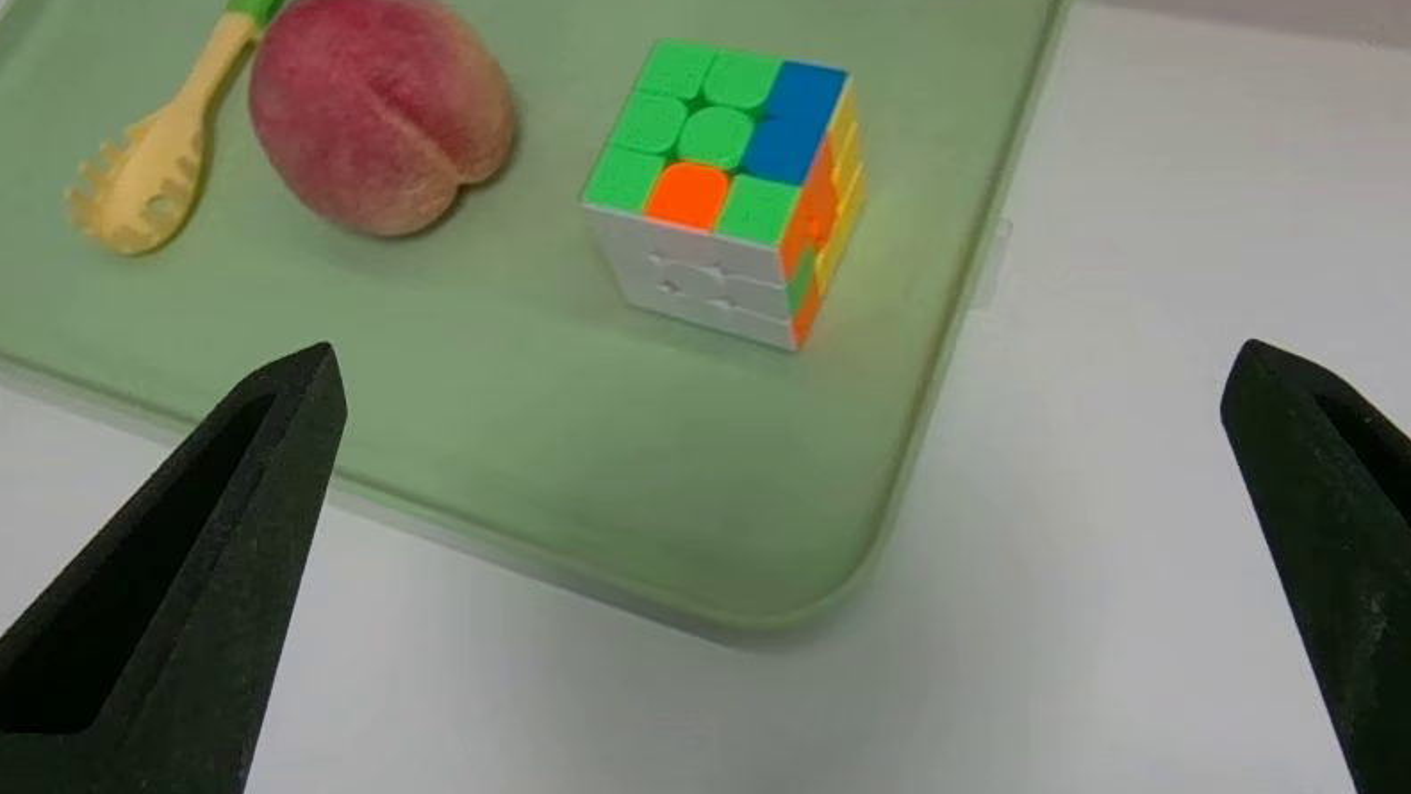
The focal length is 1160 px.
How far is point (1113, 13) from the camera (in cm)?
35.6
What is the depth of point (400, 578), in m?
0.327
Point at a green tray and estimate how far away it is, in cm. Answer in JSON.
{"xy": [666, 461], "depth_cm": 32.4}
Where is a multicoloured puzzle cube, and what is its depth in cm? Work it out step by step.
Position in the image: (730, 188)
Endpoints: (689, 319), (765, 57)
Apparent size = sqrt((765 - 689)^2 + (319 - 57)^2) = 273 px
Actual size ≈ 7.3 cm
Distance = focal length * actual size / apparent size = 1160 * 7.3 / 273 = 31.0 cm
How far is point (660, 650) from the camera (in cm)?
30.4
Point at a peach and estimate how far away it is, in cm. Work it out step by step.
Position in the image: (380, 95)
Endpoints: (297, 0), (453, 201)
Apparent size = sqrt((453 - 297)^2 + (201 - 0)^2) = 254 px
Actual size ≈ 7.0 cm
Distance = focal length * actual size / apparent size = 1160 * 7.0 / 254 = 32.0 cm
